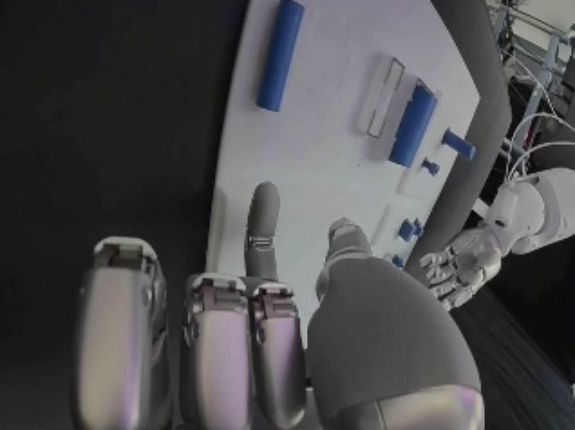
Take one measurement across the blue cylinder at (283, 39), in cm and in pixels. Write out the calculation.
Real size ≈ 5.0 cm
Opposite edges: (266, 109), (293, 0)
Size in pixels = √((293 − 266)² + (109 − 0)²) = 112 px
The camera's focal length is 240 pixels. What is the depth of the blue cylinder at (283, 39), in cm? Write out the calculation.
Distance = focal length × real size / size in pixels = 240 × 5.0 / 112 = 10.7 cm
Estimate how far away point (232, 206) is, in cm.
15.8
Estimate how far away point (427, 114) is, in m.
0.186
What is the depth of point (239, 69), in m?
0.116
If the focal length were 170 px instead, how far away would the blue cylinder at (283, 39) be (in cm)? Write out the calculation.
Distance = focal length × real size / size in pixels = 170 × 5.0 / 112 = 7.6 cm
